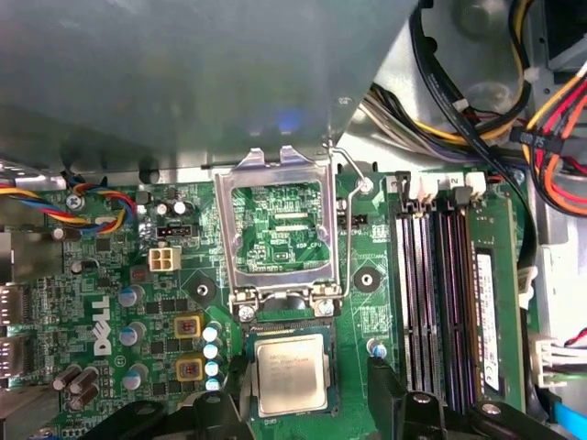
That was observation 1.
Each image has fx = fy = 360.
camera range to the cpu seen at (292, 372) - 15.8 cm
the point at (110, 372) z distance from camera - 16.2 cm
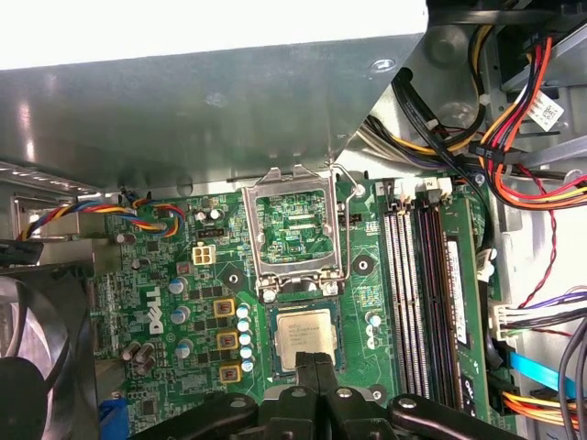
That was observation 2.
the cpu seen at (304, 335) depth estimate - 20.3 cm
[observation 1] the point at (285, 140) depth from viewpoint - 14.0 cm
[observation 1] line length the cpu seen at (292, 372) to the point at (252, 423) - 3.1 cm
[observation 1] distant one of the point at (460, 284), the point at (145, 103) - the point at (460, 284)
